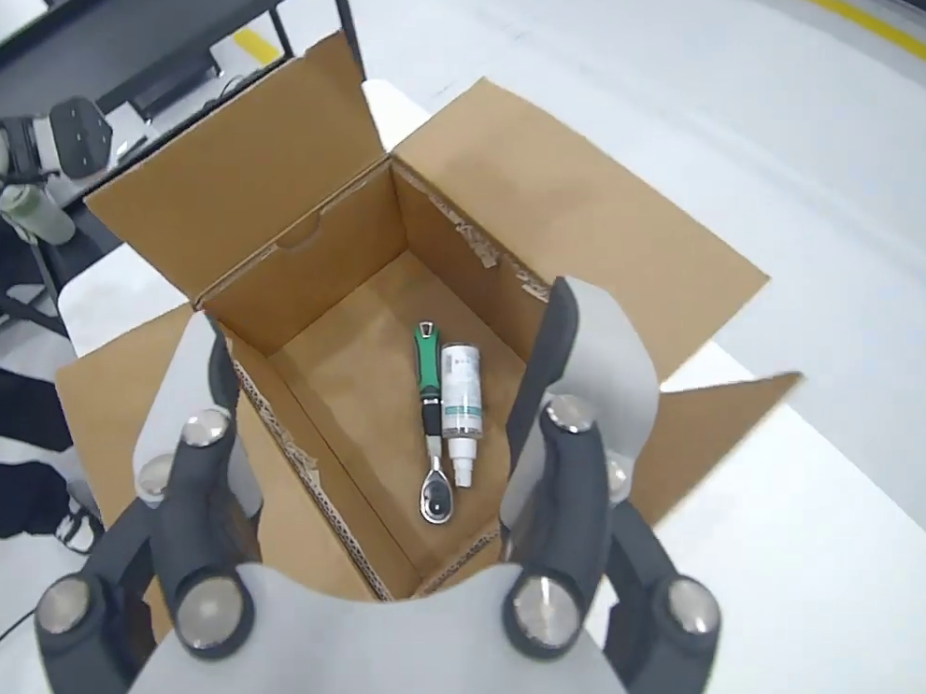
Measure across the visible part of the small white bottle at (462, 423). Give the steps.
Real span ~ 13.2 cm
Endpoints: (460, 343), (464, 486)
Span in pixels = sqrt((464 - 460)**2 + (486 - 343)**2) = 143 px
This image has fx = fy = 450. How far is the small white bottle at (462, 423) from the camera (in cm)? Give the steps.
Distance from the camera = focal length * real span / span in pixels = 450 * 13.2 / 143 = 41.5 cm
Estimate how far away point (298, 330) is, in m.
0.528
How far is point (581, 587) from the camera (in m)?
0.061
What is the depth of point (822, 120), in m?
1.336
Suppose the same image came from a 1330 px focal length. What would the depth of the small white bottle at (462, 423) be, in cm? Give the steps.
Distance from the camera = focal length * real span / span in pixels = 1330 * 13.2 / 143 = 122.8 cm
